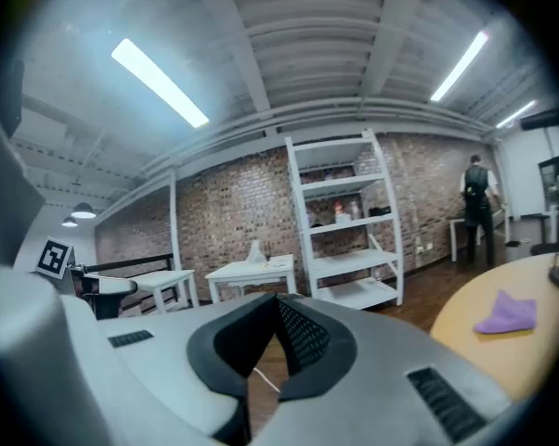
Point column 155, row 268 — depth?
2252 mm
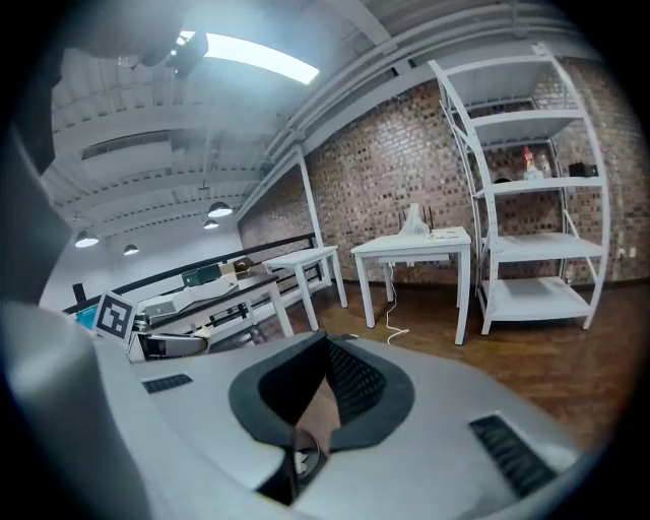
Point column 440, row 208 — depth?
1318 mm
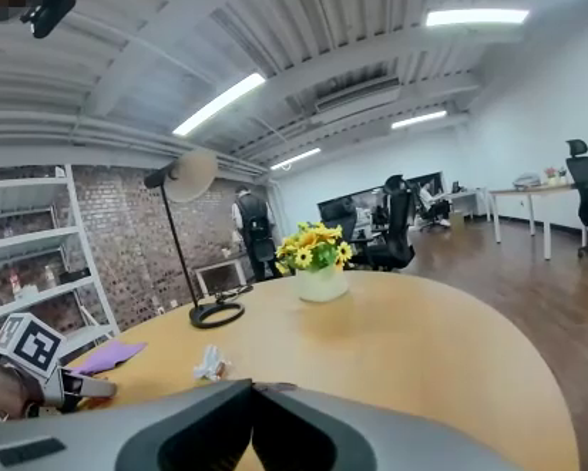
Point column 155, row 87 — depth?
2015 mm
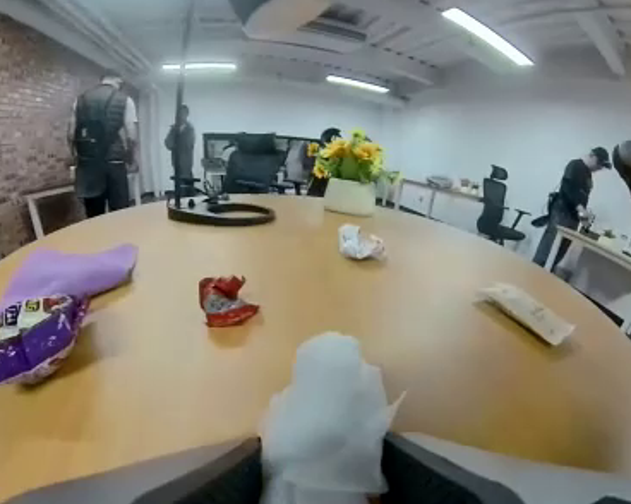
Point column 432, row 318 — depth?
209 mm
